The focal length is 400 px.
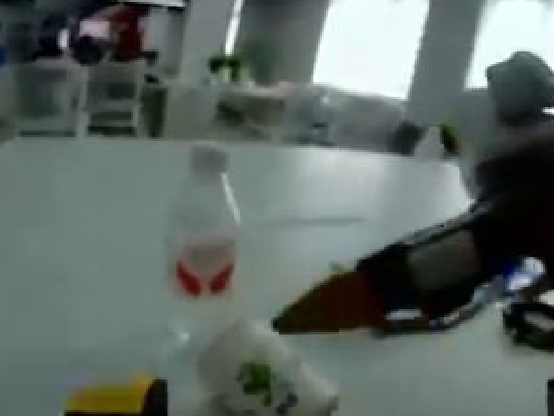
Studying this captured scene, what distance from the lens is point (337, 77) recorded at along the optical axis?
4.26 meters

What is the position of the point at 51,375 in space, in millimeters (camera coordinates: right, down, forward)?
(-189, 129, 264)

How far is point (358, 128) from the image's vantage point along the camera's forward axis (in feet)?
9.08

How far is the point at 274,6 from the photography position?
5441 millimetres

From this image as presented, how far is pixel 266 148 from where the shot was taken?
121.0cm

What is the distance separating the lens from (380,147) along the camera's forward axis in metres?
2.75

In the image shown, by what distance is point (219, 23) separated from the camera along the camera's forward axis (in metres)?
5.40

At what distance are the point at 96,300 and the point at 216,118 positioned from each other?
3112 millimetres

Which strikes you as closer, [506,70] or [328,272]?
[506,70]

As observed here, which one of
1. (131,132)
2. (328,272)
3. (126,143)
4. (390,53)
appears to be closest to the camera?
(328,272)

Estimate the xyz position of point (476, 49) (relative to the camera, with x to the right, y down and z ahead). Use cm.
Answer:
(150.2, -126.4, 264.7)

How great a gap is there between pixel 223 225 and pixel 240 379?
11.3 cm

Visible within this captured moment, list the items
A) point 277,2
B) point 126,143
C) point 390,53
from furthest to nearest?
point 277,2, point 390,53, point 126,143

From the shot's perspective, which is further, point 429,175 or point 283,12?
point 283,12

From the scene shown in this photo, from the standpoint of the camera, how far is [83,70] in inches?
84.86

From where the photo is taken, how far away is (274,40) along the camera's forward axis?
544.3 centimetres

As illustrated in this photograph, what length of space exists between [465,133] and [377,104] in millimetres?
2675

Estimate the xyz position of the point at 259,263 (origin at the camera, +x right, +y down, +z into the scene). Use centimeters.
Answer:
(-2.4, 7.0, 50.7)

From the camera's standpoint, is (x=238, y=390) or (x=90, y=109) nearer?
(x=238, y=390)

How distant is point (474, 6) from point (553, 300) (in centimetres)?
300.3

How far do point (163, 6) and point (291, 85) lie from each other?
362.9cm

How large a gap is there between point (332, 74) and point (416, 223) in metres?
3.96

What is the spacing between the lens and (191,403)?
0.27 m
